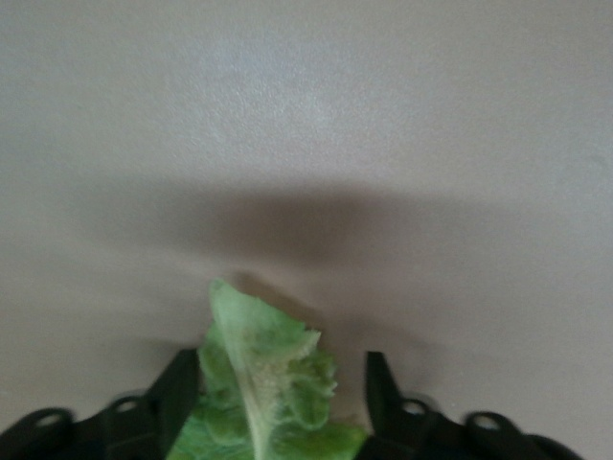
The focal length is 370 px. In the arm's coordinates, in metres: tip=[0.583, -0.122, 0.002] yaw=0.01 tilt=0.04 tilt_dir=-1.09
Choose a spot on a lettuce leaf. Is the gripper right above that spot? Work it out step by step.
Lettuce leaf: pixel (263, 383)
Spot straight below the gripper: (284, 366)
Offset right in the image ≈ -0.008 m
Offset up in the image ≈ -0.001 m
Image right, in the arm's axes = (cos(yaw), sin(yaw)) = (cos(0.01), sin(0.01)) = (1.000, 0.010)
Image up, in the arm's axes = (-sin(yaw), cos(yaw)) = (-0.010, 1.000)
Move = offset right × image right + offset up × image up = -0.008 × (1.000, 0.010) + (-0.001) × (-0.010, 1.000) = (-0.008, -0.001) m
Target = tip + move = (0.583, -0.122) + (-0.008, -0.001) = (0.575, -0.123) m
Length of the move = √((-0.008)² + (-0.001)²) = 0.008 m
Lined up (within 0.02 m)? 0.008 < 0.02, so yes
